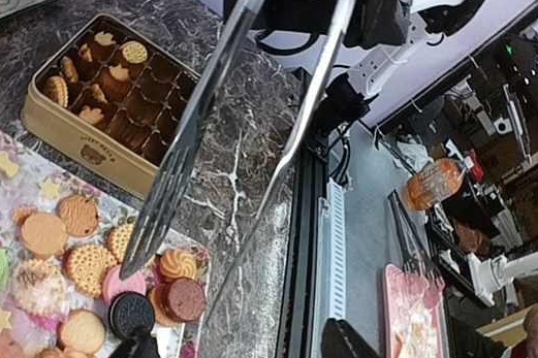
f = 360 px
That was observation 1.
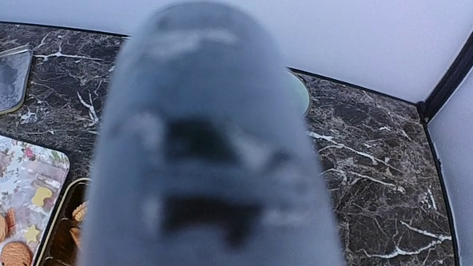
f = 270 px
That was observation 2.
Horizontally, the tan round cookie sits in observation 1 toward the left.
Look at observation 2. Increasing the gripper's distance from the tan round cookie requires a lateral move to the right.
